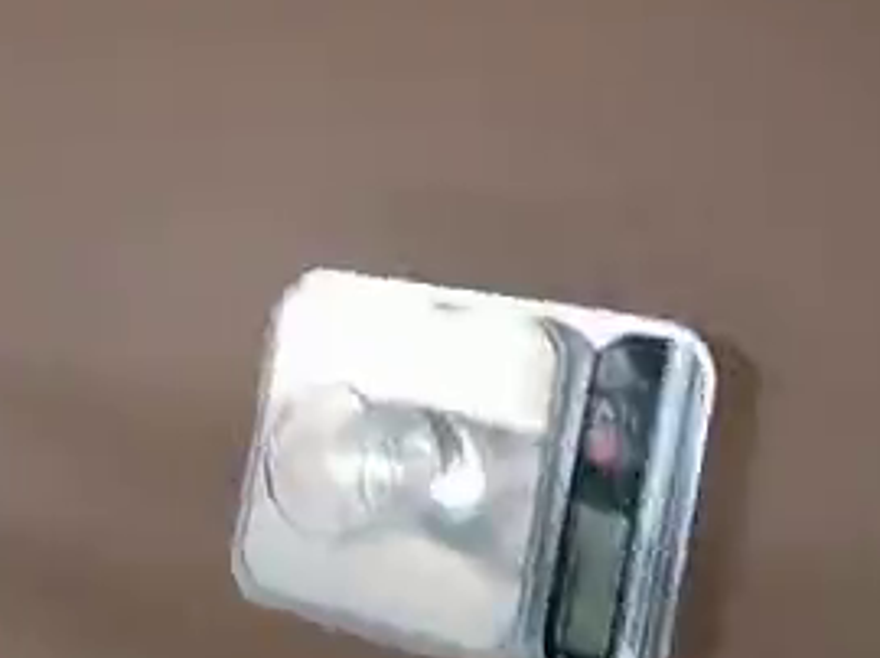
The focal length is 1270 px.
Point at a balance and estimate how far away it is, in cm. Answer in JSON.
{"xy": [470, 486], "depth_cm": 50.5}
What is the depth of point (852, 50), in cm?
48.2
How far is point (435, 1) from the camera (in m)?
0.592
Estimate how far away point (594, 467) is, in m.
0.489
